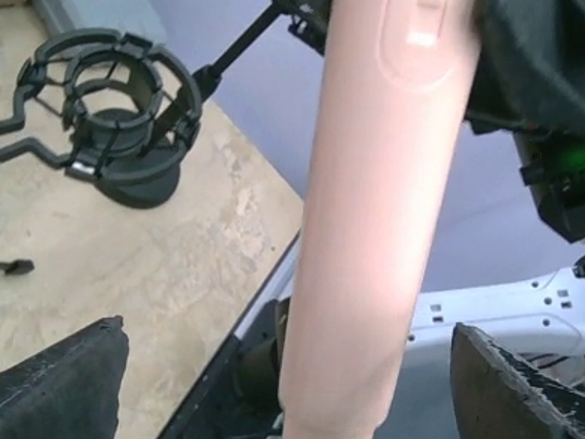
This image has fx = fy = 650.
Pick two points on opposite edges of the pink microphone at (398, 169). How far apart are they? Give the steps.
True size ≈ 3.1 cm
Opposite edges: (313, 148), (446, 181)
Size in the image = √((446 - 313)² + (181 - 148)²) = 137 px
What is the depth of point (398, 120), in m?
0.135
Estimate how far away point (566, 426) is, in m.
0.086
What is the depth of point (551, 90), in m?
0.156
